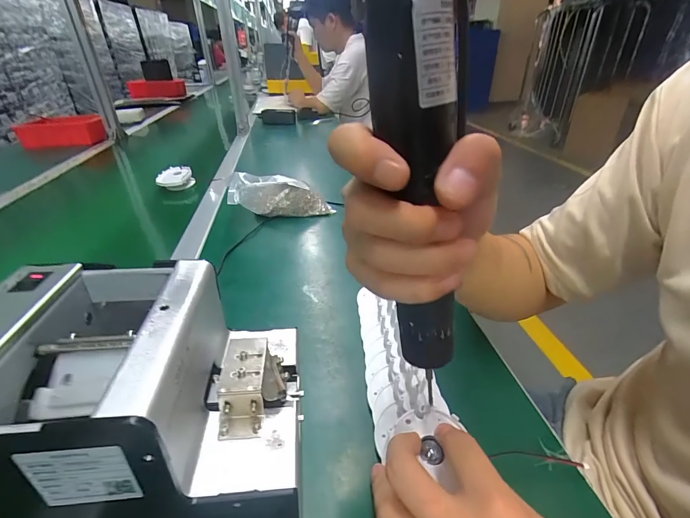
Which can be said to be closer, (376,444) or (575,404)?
(376,444)

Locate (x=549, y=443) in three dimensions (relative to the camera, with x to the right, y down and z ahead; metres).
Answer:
(0.162, 0.146, 0.279)

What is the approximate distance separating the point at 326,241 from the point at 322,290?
0.441 ft

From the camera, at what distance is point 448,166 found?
0.159 meters

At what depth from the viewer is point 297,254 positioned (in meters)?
0.539

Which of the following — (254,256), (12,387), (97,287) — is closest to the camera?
(12,387)

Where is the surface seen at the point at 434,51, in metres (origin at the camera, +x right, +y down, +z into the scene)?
(0.041, -0.095, 0.161)

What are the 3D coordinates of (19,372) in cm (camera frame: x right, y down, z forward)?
(-16.7, 5.8, 18.1)

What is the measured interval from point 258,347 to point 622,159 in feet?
1.047

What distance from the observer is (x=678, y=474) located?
25.8cm

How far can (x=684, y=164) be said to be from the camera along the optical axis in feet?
0.801

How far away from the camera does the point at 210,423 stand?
8.05 inches

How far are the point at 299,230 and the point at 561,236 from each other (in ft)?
1.310

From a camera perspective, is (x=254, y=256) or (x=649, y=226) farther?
(x=254, y=256)

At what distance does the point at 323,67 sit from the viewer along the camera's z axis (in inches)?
88.09

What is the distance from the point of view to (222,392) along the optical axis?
0.656 ft

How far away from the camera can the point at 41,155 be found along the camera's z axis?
113.0cm

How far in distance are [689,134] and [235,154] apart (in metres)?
1.080

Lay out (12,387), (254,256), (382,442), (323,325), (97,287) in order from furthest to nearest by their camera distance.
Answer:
(254,256) > (323,325) > (382,442) > (97,287) > (12,387)

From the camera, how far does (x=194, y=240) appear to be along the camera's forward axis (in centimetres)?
62.3

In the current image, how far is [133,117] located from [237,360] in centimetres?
155.5

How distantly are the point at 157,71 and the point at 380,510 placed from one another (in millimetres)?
2333

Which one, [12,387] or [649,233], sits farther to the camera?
[649,233]
